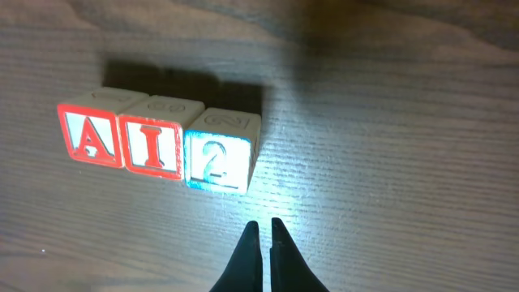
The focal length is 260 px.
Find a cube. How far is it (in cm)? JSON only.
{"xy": [87, 113], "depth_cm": 11.6}
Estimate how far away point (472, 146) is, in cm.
12.6
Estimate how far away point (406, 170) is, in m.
0.136
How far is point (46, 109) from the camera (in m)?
0.156
